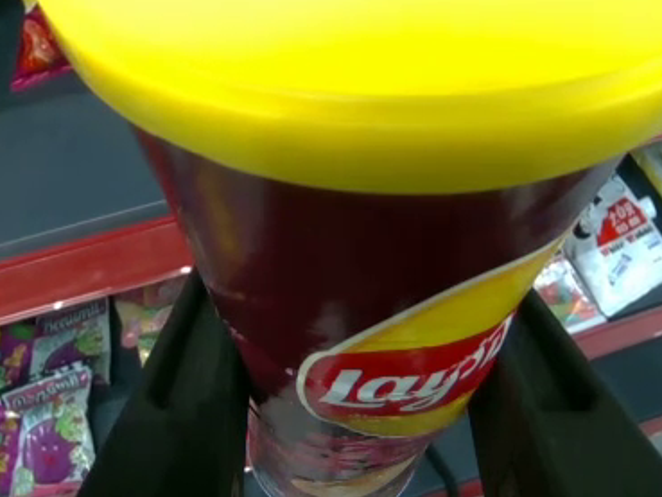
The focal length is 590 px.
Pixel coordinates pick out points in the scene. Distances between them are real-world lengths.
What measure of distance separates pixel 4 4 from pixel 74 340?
0.433m

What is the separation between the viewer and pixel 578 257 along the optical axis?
773mm

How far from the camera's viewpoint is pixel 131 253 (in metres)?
0.348

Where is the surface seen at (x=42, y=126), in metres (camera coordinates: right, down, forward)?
(-0.206, -0.087, 0.409)

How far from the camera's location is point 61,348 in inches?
29.76

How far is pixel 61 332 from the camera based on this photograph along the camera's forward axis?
776 millimetres

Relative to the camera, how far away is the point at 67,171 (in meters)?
0.376

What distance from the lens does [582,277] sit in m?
0.769

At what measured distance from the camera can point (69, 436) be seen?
67.0 centimetres

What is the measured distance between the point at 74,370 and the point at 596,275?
67.4 centimetres

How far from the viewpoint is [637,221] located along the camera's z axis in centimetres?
79.4

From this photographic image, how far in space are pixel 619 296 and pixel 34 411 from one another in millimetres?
740

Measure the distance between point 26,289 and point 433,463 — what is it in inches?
33.78

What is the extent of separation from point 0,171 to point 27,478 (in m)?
0.441

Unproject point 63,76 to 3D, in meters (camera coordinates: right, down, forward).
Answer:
(-0.208, -0.133, 0.447)

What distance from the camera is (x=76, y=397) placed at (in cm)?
69.2

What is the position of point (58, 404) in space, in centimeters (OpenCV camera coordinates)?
(-32.9, 18.9, 68.7)

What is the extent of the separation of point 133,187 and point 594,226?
63.3cm
